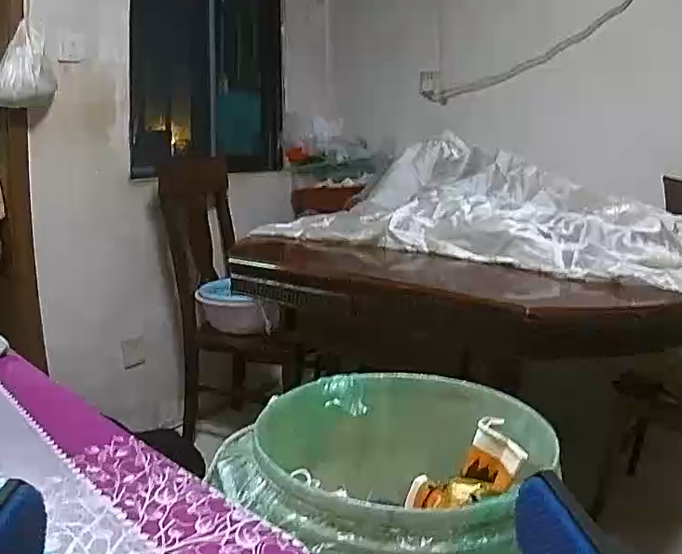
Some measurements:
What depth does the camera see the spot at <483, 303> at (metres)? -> 0.801 metres
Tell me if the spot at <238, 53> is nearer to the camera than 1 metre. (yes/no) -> No
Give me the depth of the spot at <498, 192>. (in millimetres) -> 1727 millimetres
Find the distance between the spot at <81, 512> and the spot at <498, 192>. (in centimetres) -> 161.3 centimetres
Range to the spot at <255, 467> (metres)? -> 0.403 metres
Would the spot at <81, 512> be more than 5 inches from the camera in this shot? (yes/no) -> Yes
